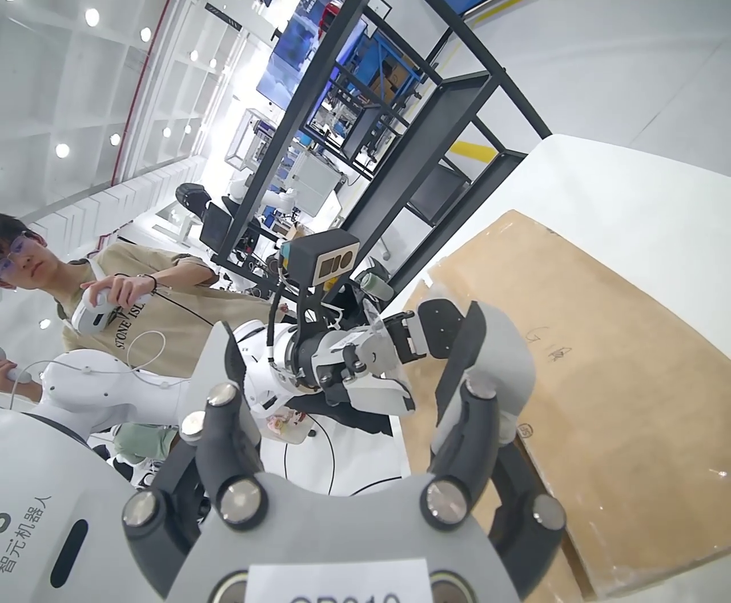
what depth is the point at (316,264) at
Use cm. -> 22.7
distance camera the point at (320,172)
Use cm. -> 317.0
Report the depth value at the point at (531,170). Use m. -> 0.521
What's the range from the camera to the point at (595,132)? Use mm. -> 1115
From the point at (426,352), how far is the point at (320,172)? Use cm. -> 332.9
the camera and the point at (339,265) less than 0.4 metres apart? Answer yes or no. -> yes
